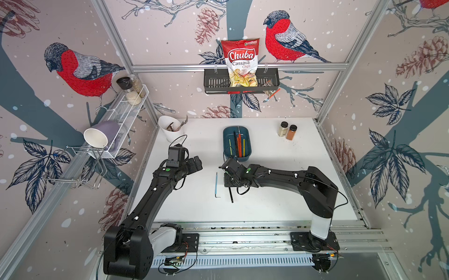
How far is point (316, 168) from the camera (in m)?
0.512
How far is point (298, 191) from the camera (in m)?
0.499
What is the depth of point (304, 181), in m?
0.501
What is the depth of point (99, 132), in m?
0.614
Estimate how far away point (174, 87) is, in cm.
108.6
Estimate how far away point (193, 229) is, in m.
0.809
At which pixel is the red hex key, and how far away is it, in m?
(240, 137), 1.107 m
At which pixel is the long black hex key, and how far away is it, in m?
(234, 131), 1.133 m
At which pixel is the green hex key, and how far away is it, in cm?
(230, 144), 109.2 cm
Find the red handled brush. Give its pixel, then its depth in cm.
(265, 100), 118.3 cm
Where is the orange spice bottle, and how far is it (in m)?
(290, 135), 1.100 m
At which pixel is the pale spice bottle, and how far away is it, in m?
(282, 130), 1.087 m
